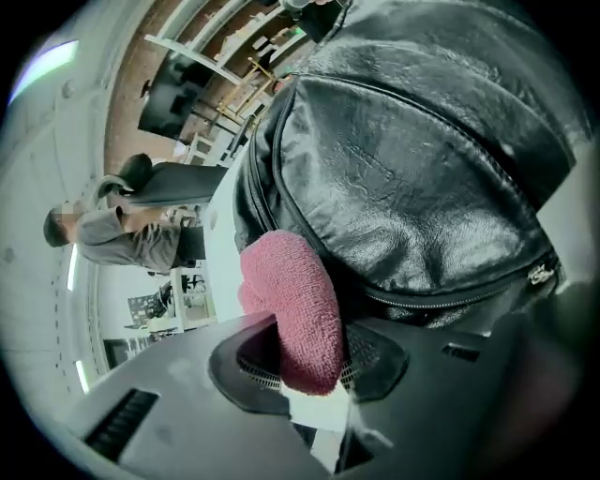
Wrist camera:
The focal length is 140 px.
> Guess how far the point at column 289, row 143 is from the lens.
13.6 cm
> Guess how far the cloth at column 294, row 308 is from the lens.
7.1 cm
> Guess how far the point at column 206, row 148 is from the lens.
204.7 cm
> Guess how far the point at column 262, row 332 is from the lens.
6.7 cm
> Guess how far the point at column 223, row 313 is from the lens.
29.2 cm
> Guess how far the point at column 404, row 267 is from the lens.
7.4 cm
